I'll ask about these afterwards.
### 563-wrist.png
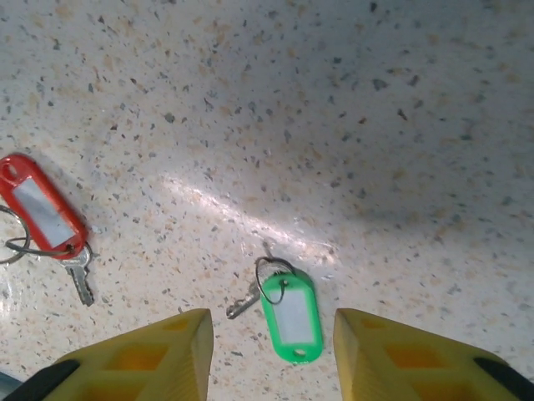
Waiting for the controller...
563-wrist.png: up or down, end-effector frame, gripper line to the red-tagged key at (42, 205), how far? up: 10 mm
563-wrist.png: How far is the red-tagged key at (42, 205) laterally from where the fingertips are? left: 100 mm
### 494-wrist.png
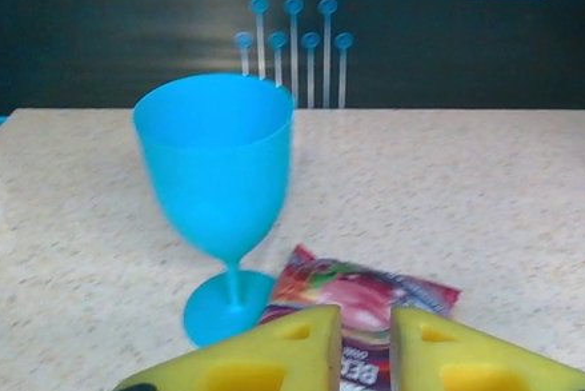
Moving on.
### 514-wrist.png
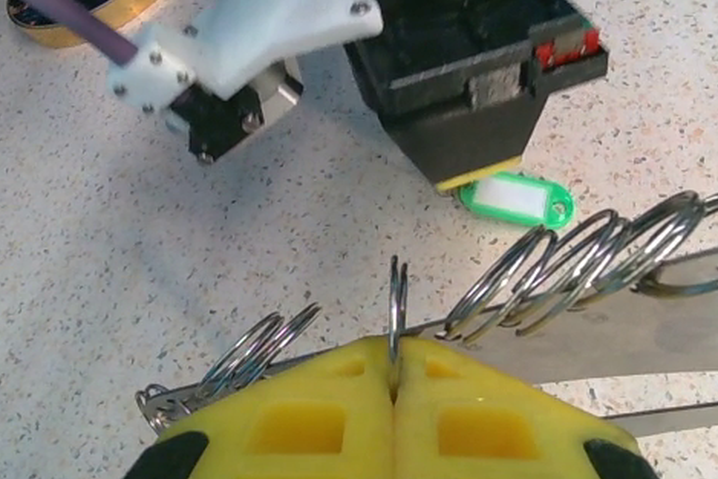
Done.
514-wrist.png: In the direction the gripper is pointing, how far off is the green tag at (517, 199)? 153 mm
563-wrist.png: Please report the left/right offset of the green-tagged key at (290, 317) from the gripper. right: 8 mm
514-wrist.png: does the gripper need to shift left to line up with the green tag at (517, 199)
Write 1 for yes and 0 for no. 0
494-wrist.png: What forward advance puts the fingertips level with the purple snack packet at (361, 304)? 188 mm
